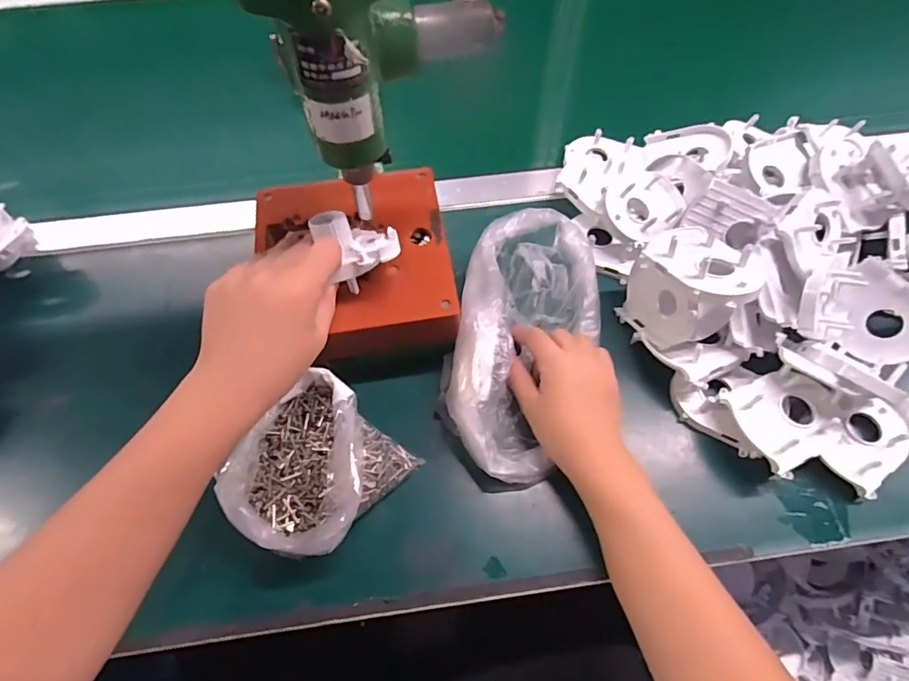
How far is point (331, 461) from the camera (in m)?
0.33
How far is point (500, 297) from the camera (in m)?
0.39
